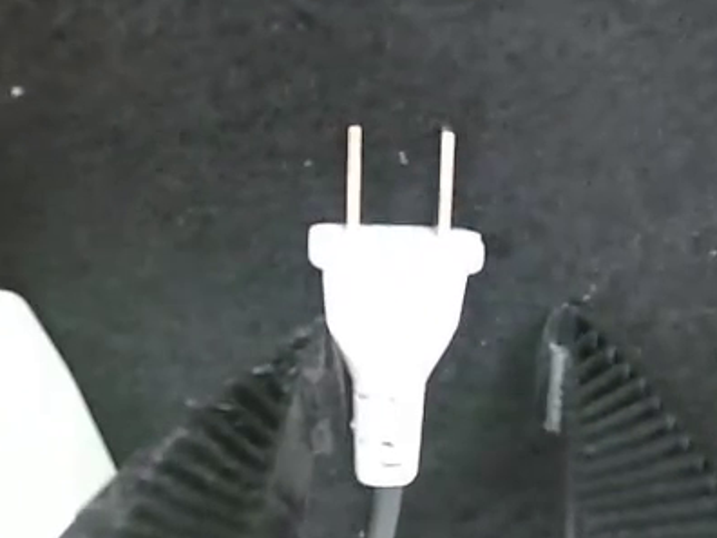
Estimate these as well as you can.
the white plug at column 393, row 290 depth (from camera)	11.3 centimeters
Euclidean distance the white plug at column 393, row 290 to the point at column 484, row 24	3.8 centimeters
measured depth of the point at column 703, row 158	11.5 centimeters
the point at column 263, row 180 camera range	11.8 centimeters
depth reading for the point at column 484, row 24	10.8 centimeters
